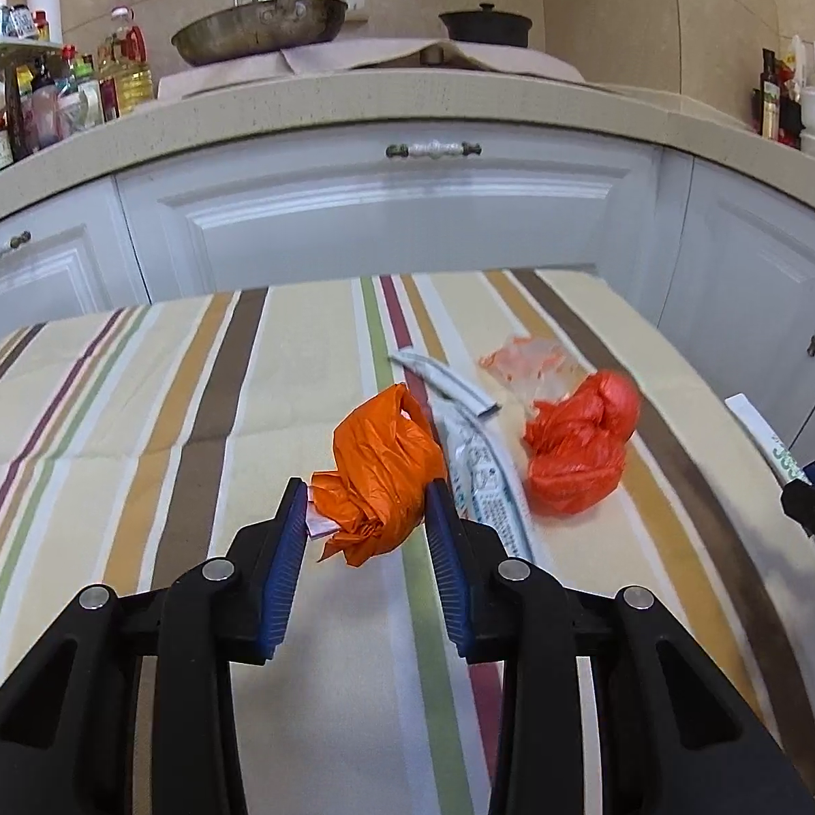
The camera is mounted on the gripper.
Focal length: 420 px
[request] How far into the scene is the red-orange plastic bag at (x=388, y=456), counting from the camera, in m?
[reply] 0.118 m.
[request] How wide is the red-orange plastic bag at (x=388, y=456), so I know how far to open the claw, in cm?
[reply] 3.9 cm.
